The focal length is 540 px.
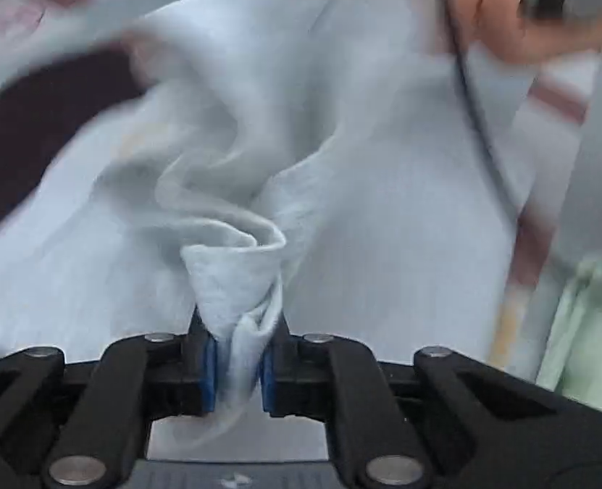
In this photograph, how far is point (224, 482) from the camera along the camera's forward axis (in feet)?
0.21

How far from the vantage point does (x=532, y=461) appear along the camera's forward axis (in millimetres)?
66

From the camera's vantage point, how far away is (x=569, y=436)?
2.78 inches

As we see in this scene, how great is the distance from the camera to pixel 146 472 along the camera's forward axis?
0.06 meters

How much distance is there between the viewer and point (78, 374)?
0.292 ft

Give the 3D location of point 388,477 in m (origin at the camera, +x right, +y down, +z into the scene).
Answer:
(0.012, 0.030, 0.065)

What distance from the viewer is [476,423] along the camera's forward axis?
0.245ft

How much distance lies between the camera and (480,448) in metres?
0.07

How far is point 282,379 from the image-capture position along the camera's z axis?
3.88 inches

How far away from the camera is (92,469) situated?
6.1 cm
